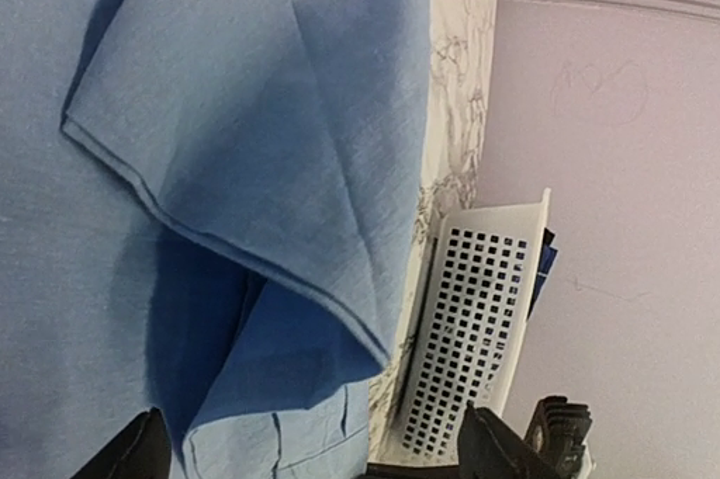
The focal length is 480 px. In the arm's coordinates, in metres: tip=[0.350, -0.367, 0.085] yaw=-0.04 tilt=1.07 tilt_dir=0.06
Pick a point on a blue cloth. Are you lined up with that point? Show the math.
Blue cloth: pixel (134, 280)
Going straight down, the gripper lands at: (106, 339)
Gap right in the picture ≈ 0.014 m
Gap up in the picture ≈ 0.014 m
Picture right, in the arm's axes = (cos(yaw), sin(yaw)) = (cos(-0.04), sin(-0.04)) = (0.999, -0.040)
Picture up, in the arm's axes = (-sin(yaw), cos(yaw)) = (0.040, 0.999)
Move = gap right × picture right + gap up × picture up = 0.014 × (0.999, -0.040) + 0.014 × (0.040, 0.999) = (0.015, 0.013) m
Goal = tip + move = (0.350, -0.367) + (0.015, 0.013) = (0.365, -0.354) m
Length of the move = √(0.015² + 0.013²) = 0.01985 m
Lined up (within 0.02 m)? 0.01985 < 0.02, so yes
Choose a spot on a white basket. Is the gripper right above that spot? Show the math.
White basket: pixel (480, 281)
Going straight down, the gripper lands at: (106, 339)
Gap right in the picture ≈ 0.329 m
Gap up in the picture ≈ -0.138 m (measured parallel to the ground, though from here the point appears above the landing spot)
Picture right, in the arm's axes = (cos(yaw), sin(yaw)) = (cos(-0.04), sin(-0.04)) = (0.999, -0.040)
Picture up, in the arm's axes = (-sin(yaw), cos(yaw)) = (0.040, 0.999)
Move = gap right × picture right + gap up × picture up = 0.329 × (0.999, -0.040) + (-0.138) × (0.040, 0.999) = (0.323, -0.151) m
Goal = tip + move = (0.350, -0.367) + (0.323, -0.151) = (0.673, -0.518) m
Length of the move = √(0.323² + (-0.151)²) = 0.357 m
Lined up (within 0.02 m)? 0.357 ≥ 0.02, so no
